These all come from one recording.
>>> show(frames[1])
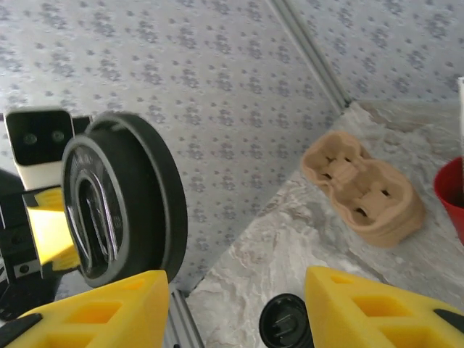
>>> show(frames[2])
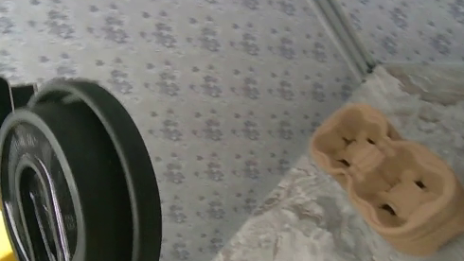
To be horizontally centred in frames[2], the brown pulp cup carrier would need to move left.
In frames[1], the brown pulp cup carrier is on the right.
